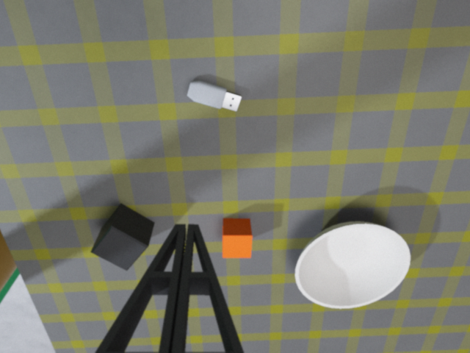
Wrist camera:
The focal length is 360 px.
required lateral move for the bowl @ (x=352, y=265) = right
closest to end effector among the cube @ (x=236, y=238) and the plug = plug
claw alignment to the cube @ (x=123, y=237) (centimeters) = 6.6 to the left; 9.9 down
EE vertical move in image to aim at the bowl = down
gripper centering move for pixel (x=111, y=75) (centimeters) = 6.5 to the left; 2.2 up
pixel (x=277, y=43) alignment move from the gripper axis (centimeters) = 5.5 to the right; 4.4 up
